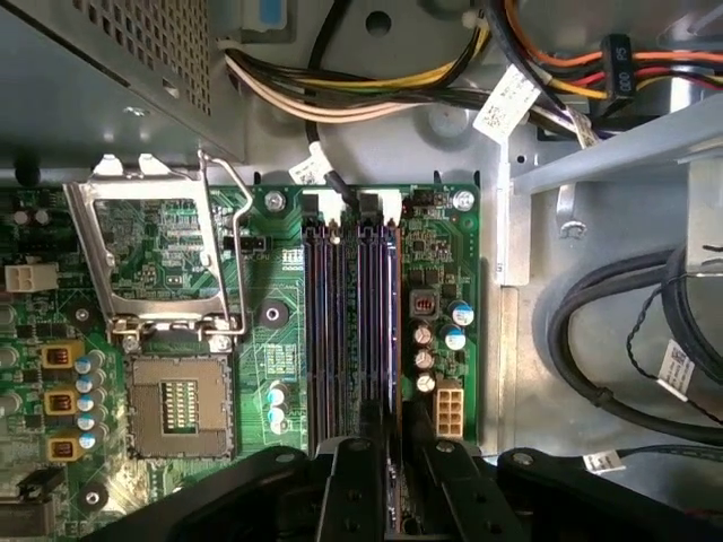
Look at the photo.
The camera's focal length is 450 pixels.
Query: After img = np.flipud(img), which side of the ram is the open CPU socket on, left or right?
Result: Left
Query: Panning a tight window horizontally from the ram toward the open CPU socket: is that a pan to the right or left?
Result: Left
